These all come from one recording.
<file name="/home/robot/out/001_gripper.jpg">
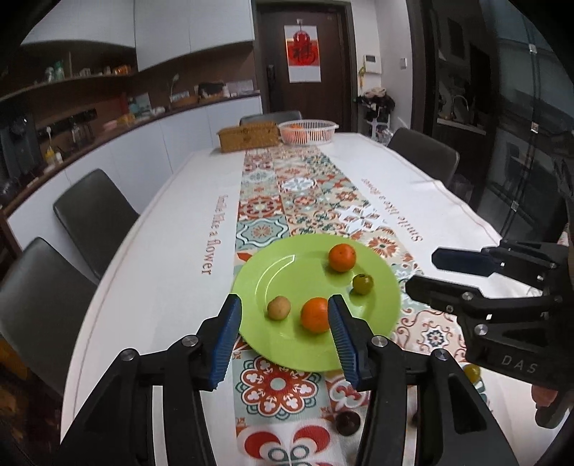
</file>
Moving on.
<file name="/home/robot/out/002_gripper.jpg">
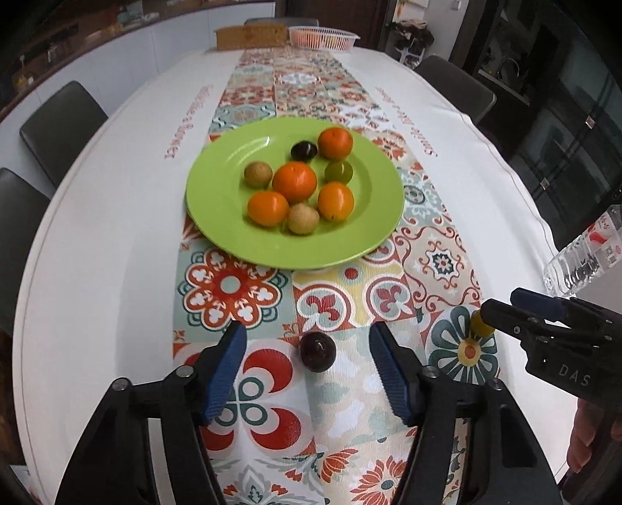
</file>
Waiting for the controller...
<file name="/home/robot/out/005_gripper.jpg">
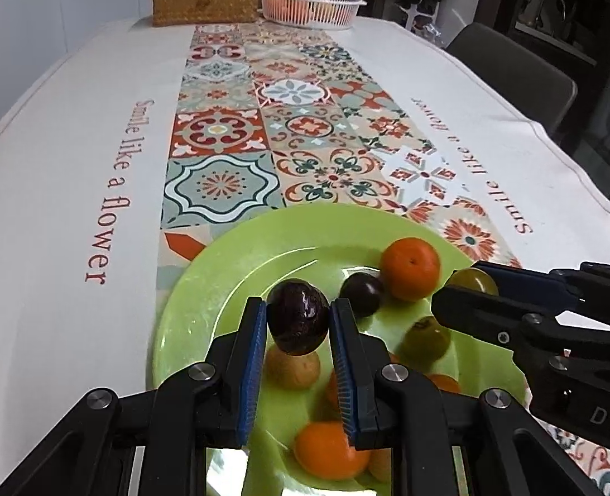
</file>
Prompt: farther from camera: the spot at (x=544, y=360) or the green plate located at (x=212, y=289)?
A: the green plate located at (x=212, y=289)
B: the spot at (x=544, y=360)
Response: A

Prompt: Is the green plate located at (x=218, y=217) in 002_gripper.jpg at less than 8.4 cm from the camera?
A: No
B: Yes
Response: A

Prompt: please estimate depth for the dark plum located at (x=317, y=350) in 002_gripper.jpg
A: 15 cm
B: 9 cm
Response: A

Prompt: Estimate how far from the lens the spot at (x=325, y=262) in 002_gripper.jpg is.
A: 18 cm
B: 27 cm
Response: A

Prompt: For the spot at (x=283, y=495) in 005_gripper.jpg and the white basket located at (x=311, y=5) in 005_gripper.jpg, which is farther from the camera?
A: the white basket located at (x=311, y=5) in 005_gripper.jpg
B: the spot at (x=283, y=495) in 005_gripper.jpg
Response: A

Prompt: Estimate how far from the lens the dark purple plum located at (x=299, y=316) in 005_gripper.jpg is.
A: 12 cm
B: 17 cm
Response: A

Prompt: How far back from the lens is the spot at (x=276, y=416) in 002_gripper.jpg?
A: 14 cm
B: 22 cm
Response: A

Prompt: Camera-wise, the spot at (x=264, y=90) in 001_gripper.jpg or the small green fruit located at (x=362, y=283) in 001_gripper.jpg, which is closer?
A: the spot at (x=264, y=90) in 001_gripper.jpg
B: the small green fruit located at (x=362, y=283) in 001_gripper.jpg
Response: B

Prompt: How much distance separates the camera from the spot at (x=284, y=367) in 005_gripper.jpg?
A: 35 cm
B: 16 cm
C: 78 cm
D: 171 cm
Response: B

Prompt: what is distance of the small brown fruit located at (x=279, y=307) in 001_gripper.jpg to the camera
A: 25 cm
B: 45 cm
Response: A

